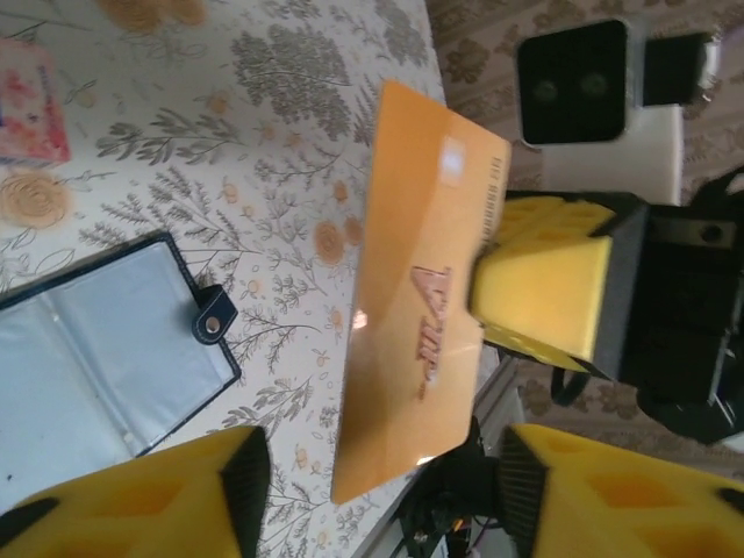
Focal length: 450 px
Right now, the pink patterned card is 21.6 cm from the gripper tips.
